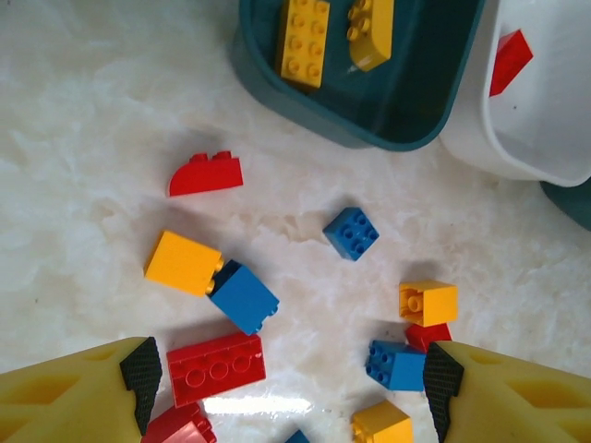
Suppose a light puff of air blows the blue lego located at (x=352, y=233) slightly toward the camera's left. Do the blue lego located at (x=352, y=233) and the red lego located at (x=206, y=369) end up closer together or further apart?

closer together

To grab the blue lego located at (x=352, y=233), should the operator jog the gripper to the right or left, as seen in the camera image?

right

Looking at this photo directly, which side of the picture is the red lego located at (x=206, y=369) on, right or left?

left

